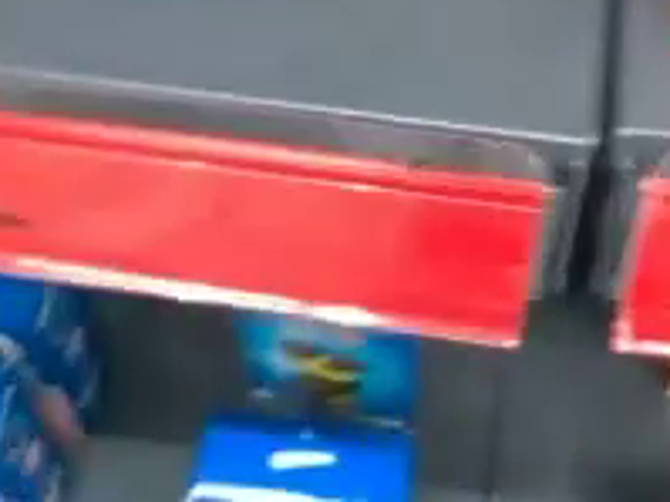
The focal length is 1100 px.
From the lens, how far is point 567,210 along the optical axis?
0.750 feet

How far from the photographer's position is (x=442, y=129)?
230 mm

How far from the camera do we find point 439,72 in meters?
0.239

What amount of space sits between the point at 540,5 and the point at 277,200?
7.2 cm

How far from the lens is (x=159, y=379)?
608 millimetres

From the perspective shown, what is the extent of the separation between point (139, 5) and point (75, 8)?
0.049ft

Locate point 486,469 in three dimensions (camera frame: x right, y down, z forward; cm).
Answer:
(7.7, 11.1, 55.2)

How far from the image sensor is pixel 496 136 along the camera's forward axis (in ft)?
0.749

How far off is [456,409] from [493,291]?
1.132ft

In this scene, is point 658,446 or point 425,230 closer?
point 425,230

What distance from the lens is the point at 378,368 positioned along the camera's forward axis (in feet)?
1.609

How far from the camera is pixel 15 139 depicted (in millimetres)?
251

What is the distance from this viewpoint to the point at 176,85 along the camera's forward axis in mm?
243

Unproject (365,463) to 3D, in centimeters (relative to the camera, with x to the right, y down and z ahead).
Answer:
(1.3, 9.0, 46.2)

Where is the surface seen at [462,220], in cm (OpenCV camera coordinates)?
(2.7, -0.6, 23.4)

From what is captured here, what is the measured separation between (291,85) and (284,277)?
0.142ft

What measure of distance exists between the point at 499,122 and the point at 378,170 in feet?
0.088

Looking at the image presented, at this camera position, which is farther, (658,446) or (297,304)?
(658,446)

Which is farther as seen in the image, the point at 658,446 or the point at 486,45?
the point at 658,446

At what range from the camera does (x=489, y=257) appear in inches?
9.34
